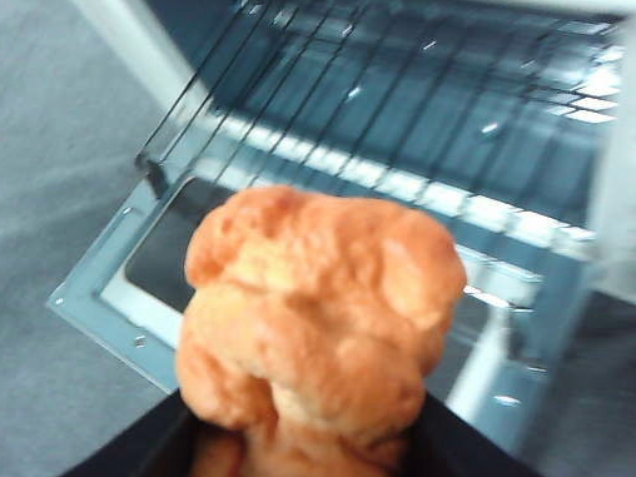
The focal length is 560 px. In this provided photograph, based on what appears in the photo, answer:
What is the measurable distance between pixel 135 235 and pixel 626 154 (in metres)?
0.346

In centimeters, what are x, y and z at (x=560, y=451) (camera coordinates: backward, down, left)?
(-28.0, 10.5, -11.9)

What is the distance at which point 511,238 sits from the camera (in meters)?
0.306

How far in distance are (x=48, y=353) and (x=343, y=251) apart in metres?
0.384

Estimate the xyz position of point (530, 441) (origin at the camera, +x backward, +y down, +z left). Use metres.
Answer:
(-0.286, 0.102, -0.106)

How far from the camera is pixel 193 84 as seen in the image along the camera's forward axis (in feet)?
1.254

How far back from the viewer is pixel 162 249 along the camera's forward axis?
1.386ft

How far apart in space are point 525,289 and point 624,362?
5.9 cm

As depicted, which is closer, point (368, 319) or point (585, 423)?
point (368, 319)

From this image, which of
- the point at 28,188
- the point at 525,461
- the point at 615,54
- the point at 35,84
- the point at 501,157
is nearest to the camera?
the point at 615,54

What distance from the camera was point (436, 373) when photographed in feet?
0.996

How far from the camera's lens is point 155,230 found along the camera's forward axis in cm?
43.4

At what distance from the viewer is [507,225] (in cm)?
29.9

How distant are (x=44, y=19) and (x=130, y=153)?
0.278 m

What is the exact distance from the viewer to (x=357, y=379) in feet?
0.280

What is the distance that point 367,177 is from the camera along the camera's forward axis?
0.355 metres

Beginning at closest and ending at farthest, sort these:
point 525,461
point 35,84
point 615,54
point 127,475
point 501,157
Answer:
point 127,475
point 615,54
point 525,461
point 501,157
point 35,84

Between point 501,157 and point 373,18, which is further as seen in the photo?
point 373,18

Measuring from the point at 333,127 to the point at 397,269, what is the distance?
0.979ft

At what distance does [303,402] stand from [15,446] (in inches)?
14.79

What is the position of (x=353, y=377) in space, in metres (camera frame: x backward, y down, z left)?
(-0.085, 0.021, -0.005)

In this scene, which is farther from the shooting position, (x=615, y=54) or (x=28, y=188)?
(x=28, y=188)

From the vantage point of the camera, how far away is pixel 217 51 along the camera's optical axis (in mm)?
389
